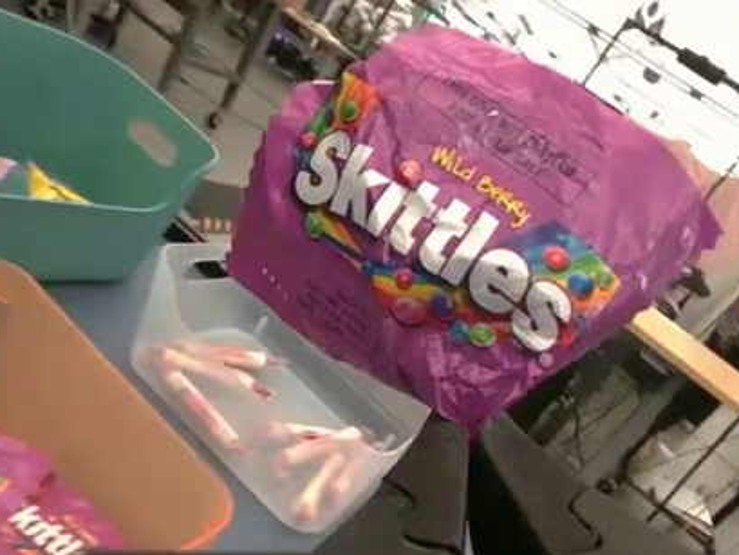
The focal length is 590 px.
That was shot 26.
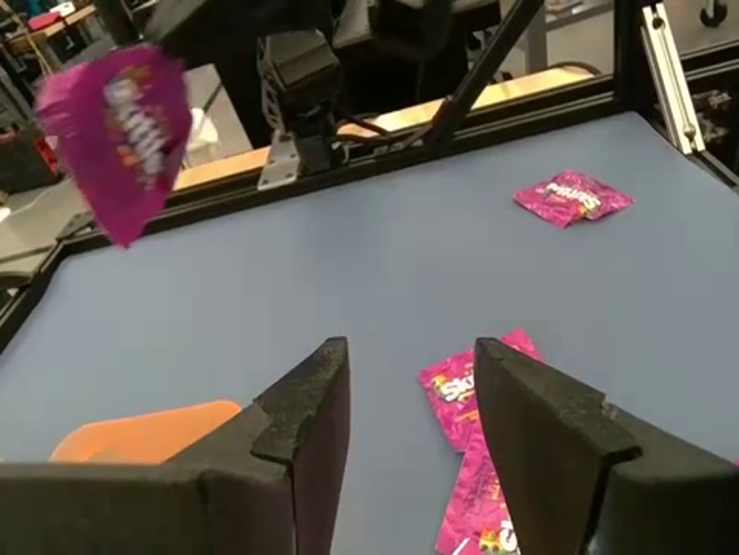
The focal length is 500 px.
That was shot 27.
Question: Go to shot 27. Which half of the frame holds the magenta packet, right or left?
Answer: left

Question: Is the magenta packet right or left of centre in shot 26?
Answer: right

